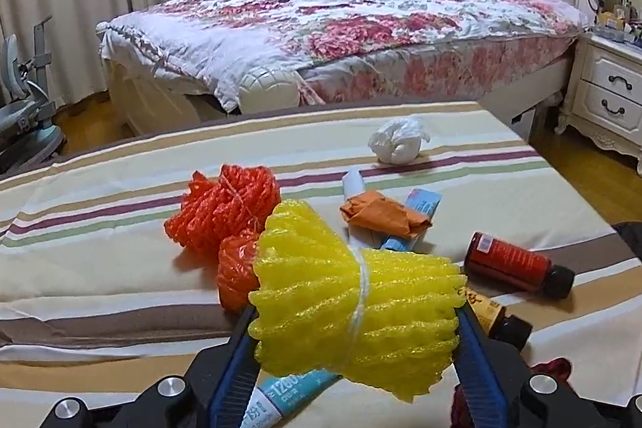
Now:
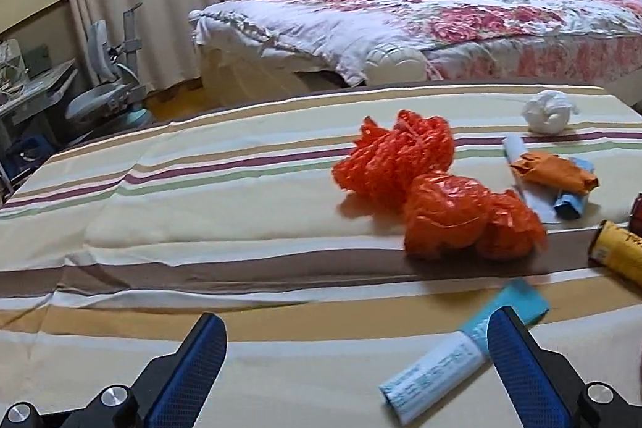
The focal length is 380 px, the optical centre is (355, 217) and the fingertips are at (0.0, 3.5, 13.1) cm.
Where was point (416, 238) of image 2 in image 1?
[223, 299]
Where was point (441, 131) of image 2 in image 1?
[261, 183]
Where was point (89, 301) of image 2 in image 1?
out of view
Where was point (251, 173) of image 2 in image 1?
[110, 223]
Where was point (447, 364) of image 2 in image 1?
[245, 419]
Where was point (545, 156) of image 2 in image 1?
[371, 199]
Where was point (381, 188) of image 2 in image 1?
[204, 245]
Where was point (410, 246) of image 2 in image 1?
[224, 304]
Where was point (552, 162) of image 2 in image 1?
[377, 206]
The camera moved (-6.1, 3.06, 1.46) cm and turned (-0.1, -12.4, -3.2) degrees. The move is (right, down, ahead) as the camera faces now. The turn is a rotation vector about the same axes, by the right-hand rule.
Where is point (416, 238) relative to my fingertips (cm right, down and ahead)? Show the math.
Match in image 1: (223, 299)
Lens distortion: too large to triangulate
Depth ≈ 18.9 cm
Right of the camera = (x − centre x) × depth ÷ focal length = (416 − 355) × 18.9 ÷ 380 = 3.0 cm
Down from the camera = (y − centre y) × depth ÷ focal length = (238 − 217) × 18.9 ÷ 380 = 1.0 cm
Offset = (right, down, depth) − fingertips = (3.0, 1.0, 18.9) − (0.0, 3.5, 13.1) = (3.0, -2.5, 5.8) cm
Is that point where the fingertips would close? no
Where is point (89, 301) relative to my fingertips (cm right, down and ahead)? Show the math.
Match in image 1: out of view, so can't triangulate
Depth ≈ 19.9 cm
Right of the camera ≈ -17.5 cm
Down from the camera ≈ 5.5 cm
Offset = (right, down, depth) − fingertips = (-17.5, 5.5, 19.9) − (0.0, 3.5, 13.1) = (-17.5, 2.0, 6.8) cm
Is that point where the fingertips would close? no
